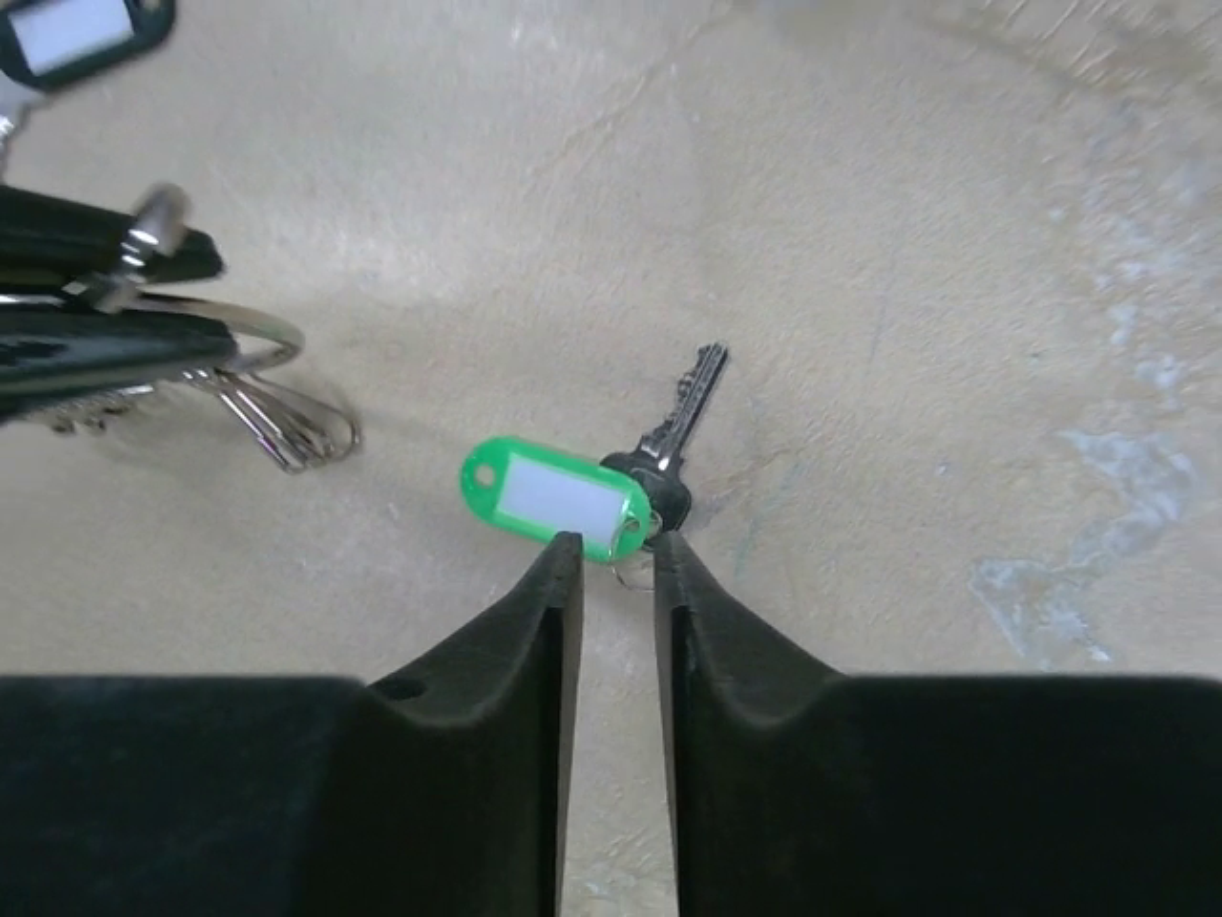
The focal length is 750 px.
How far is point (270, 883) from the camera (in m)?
0.030
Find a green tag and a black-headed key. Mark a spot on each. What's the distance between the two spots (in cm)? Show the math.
Green tag: at (537, 491), depth ≈ 18.5 cm
Black-headed key: at (655, 463), depth ≈ 18.2 cm
Gap in the image plane ≈ 3.0 cm
Depth gap = 18.5 - 18.2 = 0.3 cm
Distance = sqrt(gap in the image plane^2 + depth gap^2) = sqrt(3.0^2 + 0.3^2) = 3.0 cm
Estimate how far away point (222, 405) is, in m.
0.196
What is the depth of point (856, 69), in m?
0.167
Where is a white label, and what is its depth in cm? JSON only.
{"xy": [62, 33], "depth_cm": 18.6}
